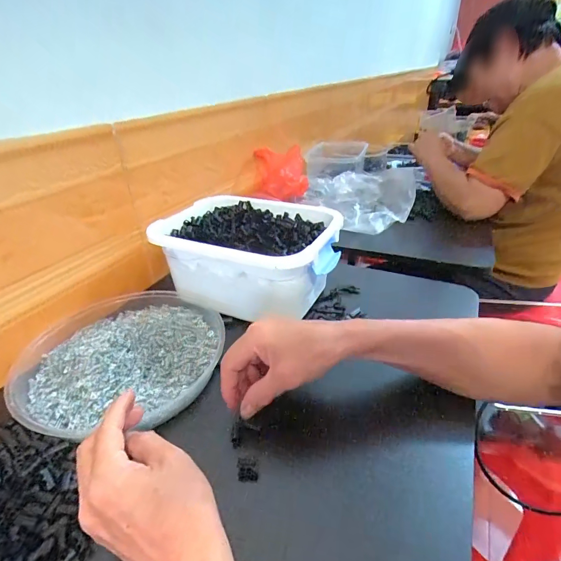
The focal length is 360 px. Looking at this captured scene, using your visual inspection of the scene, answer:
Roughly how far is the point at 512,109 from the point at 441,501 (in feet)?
2.563

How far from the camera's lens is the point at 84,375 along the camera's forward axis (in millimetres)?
392

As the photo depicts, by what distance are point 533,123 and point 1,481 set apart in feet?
3.204

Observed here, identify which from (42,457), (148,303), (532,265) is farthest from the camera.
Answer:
(532,265)

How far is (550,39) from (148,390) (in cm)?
110.0

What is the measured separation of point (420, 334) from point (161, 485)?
0.854 feet

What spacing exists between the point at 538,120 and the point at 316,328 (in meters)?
0.698

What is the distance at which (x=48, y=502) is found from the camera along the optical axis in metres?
0.300

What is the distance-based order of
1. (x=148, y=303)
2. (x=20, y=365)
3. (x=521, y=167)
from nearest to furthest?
(x=20, y=365) → (x=148, y=303) → (x=521, y=167)

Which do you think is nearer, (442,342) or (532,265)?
(442,342)

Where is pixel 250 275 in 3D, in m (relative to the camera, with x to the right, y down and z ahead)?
(-0.038, -0.007, 0.451)

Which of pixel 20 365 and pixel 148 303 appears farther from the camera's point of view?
pixel 148 303

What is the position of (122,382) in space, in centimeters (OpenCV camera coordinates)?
(-17.5, 11.3, 39.4)

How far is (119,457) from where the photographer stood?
0.245 meters

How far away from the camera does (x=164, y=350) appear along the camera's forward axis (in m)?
0.440

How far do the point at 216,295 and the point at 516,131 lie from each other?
690 mm

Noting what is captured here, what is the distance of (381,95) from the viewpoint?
2119mm

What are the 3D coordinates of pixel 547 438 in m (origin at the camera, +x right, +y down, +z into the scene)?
(0.437, 0.259, 0.581)

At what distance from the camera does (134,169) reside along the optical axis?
1.785 feet

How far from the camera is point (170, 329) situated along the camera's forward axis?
1.510 feet

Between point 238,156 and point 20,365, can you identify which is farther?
point 238,156

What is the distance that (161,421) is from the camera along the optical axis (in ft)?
1.192

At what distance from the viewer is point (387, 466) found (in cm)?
37.3
